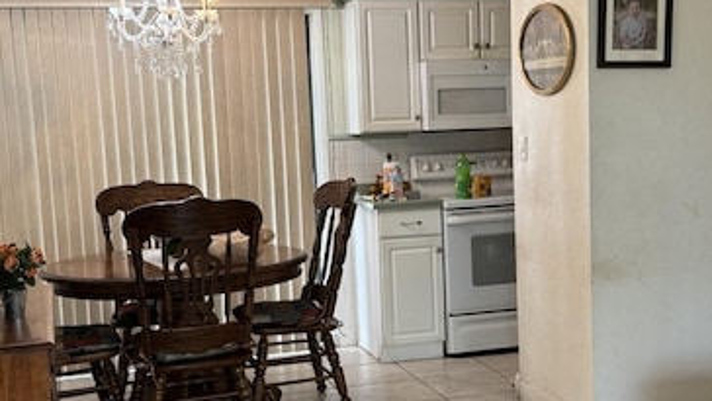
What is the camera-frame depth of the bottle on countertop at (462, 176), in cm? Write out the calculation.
Edge pixels: (463, 154), (463, 199)
Actual span across the line of sight ≈ 26.4 cm
Span in pixels = 199 − 154 = 45 px
Focal length ≈ 1030 px
Depth = focal length × actual span ÷ span in pixels = 1030 × 26.4 ÷ 45 = 604.3 cm
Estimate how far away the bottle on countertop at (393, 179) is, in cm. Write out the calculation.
Edge pixels: (391, 153), (391, 199)
Actual span across the line of sight ≈ 27.5 cm
Span in pixels = 199 − 153 = 46 px
Depth = focal length × actual span ÷ span in pixels = 1030 × 27.5 ÷ 46 = 615.8 cm
